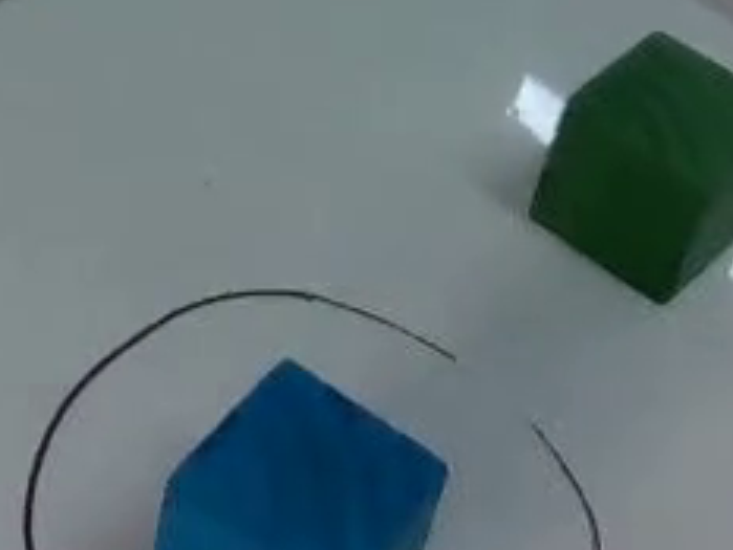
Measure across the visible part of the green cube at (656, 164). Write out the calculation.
True span ~ 6.8 cm
Endpoints: (598, 263), (716, 66)
Span in the image = sqrt((716 - 598)**2 + (263 - 66)**2) = 230 px
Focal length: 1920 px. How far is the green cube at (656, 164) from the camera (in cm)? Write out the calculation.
Distance = focal length * true span / span in the image = 1920 * 6.8 / 230 = 56.8 cm
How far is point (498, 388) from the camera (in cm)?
54.2
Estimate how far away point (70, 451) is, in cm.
51.4
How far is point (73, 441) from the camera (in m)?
0.52
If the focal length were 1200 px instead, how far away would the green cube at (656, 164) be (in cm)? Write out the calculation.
Distance = focal length * true span / span in the image = 1200 * 6.8 / 230 = 35.5 cm
